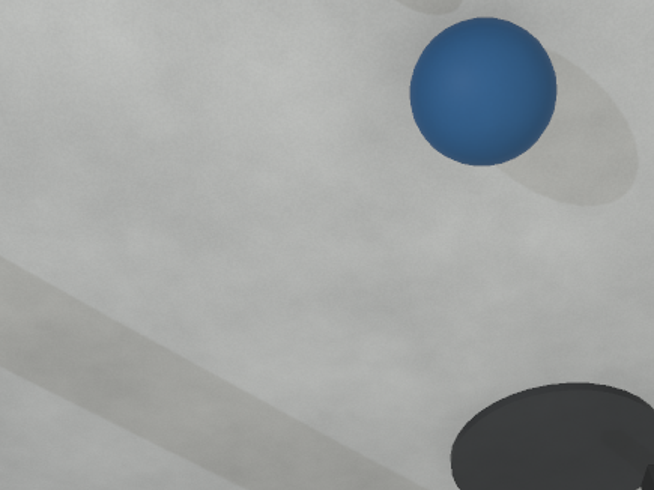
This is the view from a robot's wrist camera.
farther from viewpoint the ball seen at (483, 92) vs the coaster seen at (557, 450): The coaster
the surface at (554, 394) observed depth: 29.9 centimetres
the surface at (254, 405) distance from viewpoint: 31.4 centimetres
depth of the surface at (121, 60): 21.8 centimetres
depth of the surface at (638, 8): 20.0 centimetres
